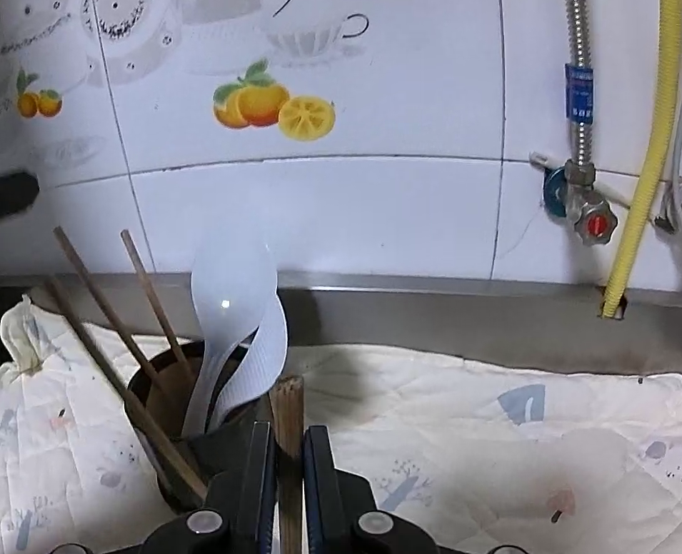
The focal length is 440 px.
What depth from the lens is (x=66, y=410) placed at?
0.40 metres

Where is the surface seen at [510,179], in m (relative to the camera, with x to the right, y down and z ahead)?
(0.139, -0.081, 0.334)

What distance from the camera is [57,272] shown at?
44.6 centimetres

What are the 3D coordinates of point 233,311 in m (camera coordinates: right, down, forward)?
(-0.078, 0.025, 0.313)

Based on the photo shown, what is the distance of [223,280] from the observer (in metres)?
0.32

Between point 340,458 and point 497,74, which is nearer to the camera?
point 497,74

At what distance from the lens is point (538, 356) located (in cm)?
38.2

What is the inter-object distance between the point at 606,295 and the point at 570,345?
0.06 meters

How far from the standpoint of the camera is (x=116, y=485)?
32.1cm

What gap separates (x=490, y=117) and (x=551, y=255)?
13.3 centimetres

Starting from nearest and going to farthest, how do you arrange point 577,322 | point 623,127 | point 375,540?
1. point 375,540
2. point 623,127
3. point 577,322

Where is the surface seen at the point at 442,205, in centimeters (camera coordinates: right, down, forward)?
(8.5, -6.0, 35.5)

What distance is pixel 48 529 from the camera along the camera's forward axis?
10.62 inches

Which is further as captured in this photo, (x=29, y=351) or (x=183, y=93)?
(x=29, y=351)

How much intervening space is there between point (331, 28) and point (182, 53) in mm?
123

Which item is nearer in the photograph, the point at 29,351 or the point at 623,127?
the point at 623,127

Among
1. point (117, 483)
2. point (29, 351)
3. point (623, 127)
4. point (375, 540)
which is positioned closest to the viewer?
point (375, 540)

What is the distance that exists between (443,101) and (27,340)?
522 millimetres

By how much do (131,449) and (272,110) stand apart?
330mm

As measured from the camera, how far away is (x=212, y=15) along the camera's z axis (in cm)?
29.3

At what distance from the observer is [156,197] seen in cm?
38.4

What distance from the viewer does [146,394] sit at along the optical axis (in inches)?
11.87

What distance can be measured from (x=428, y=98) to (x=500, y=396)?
256 millimetres
